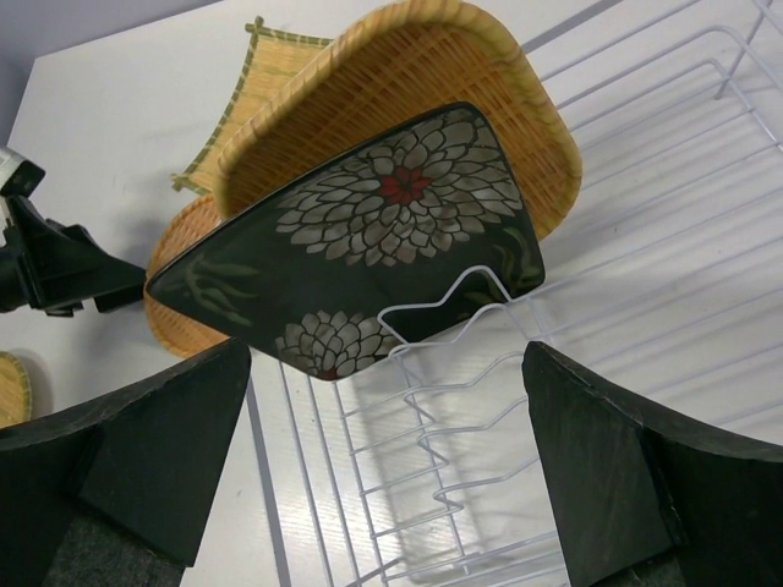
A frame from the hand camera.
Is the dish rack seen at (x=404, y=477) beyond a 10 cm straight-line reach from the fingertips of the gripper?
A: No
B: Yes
B

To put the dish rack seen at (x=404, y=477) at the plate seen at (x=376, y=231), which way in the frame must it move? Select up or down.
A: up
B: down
A

